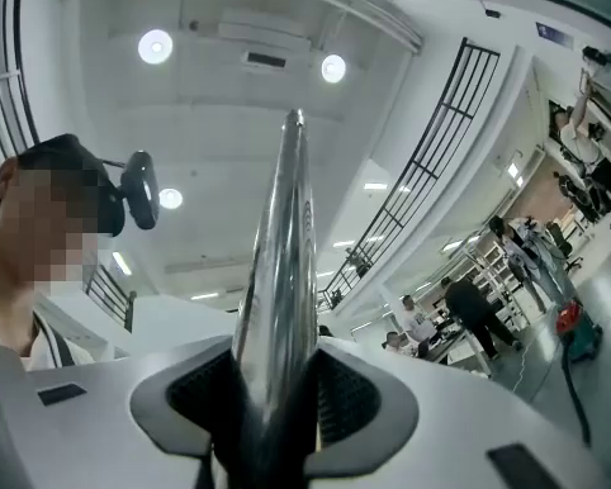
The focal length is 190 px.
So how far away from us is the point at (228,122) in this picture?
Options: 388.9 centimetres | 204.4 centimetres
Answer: 388.9 centimetres
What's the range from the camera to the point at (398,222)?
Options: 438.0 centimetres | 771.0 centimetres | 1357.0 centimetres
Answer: 438.0 centimetres
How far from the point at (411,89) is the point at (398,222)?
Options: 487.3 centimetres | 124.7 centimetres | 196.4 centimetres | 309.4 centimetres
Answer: 309.4 centimetres
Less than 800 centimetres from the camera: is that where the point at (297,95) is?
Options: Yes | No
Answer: Yes
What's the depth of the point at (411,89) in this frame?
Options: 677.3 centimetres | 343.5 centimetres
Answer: 343.5 centimetres
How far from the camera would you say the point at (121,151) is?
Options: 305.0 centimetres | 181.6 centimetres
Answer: 305.0 centimetres
